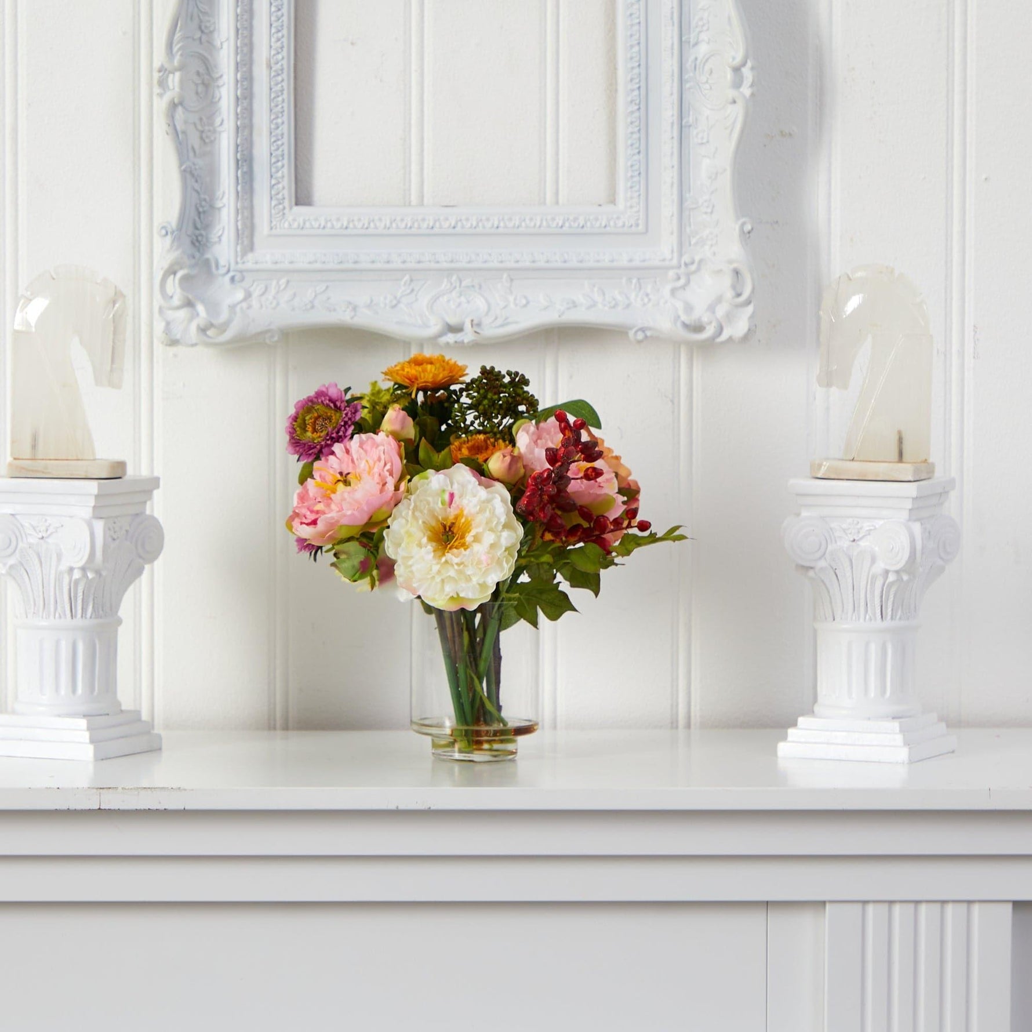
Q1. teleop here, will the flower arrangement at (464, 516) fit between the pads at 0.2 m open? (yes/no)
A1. No

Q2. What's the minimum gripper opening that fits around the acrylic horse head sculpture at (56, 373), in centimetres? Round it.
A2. Approx. 9 cm

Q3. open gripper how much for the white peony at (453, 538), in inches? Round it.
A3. Approx. 4 in

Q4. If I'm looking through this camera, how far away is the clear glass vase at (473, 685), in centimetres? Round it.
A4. Approx. 155 cm

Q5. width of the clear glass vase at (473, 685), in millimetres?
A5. Approx. 102 mm

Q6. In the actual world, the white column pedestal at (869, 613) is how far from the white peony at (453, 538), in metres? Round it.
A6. Approx. 0.36 m

